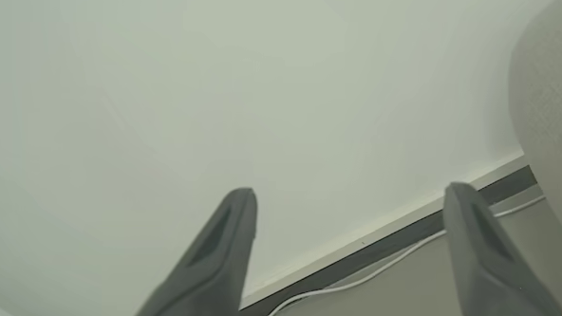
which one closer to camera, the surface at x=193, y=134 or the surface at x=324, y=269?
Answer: the surface at x=193, y=134
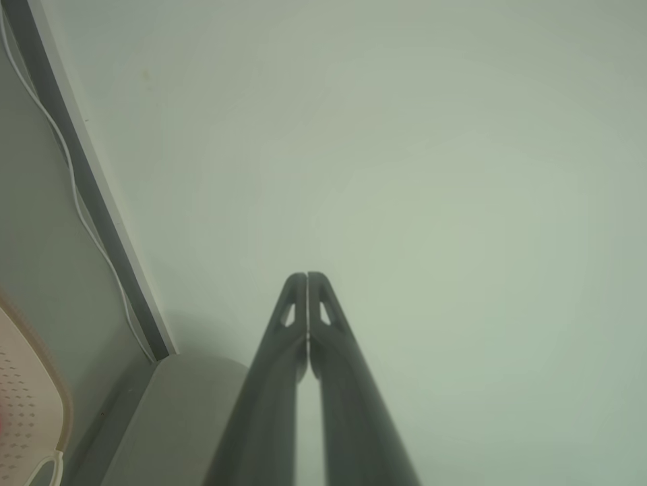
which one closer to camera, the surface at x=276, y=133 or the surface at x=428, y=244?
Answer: the surface at x=276, y=133
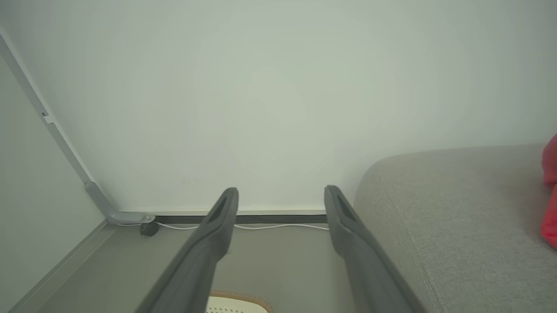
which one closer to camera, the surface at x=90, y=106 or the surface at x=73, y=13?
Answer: the surface at x=73, y=13
